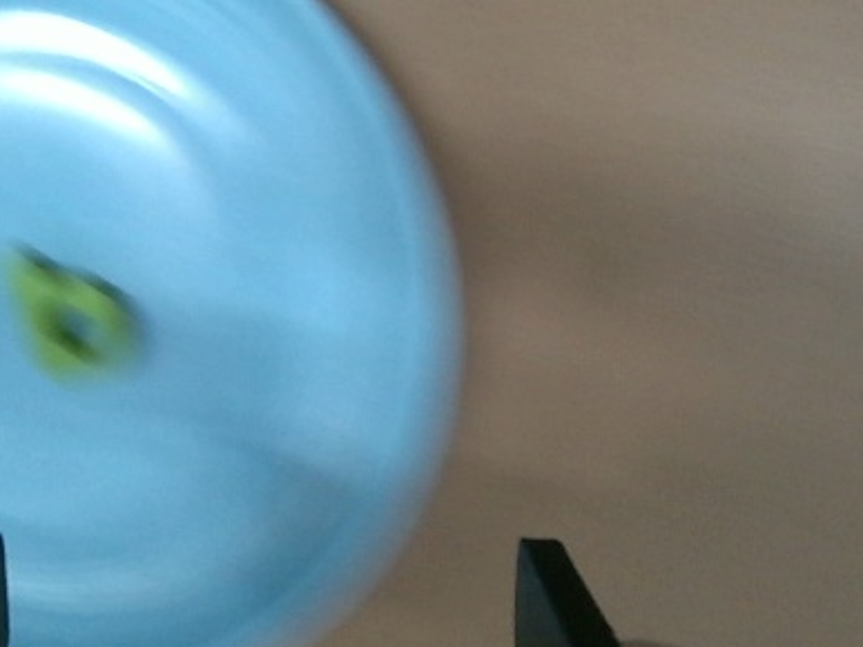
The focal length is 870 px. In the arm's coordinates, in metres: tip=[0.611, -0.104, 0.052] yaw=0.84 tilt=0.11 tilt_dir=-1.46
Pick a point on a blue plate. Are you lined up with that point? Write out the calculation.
Blue plate: at (331, 50)
Where the gripper would land: (284, 489)
Offset right in the picture ≈ 0.014 m
Offset up in the picture ≈ 0.101 m
Picture right, in the arm's axes = (cos(yaw), sin(yaw)) = (cos(0.84), sin(0.84)) = (0.667, 0.745)
Picture up, in the arm's axes = (-sin(yaw), cos(yaw)) = (-0.745, 0.667)
Move = offset right × picture right + offset up × picture up = 0.014 × (0.667, 0.745) + 0.101 × (-0.745, 0.667) = (-0.066, 0.078) m
Target = tip + move = (0.611, -0.104) + (-0.066, 0.078) = (0.545, -0.026) m
Length of the move = √((-0.066)² + 0.078²) = 0.102 m
Lined up (within 0.02 m)? 0.102 ≥ 0.02, so no
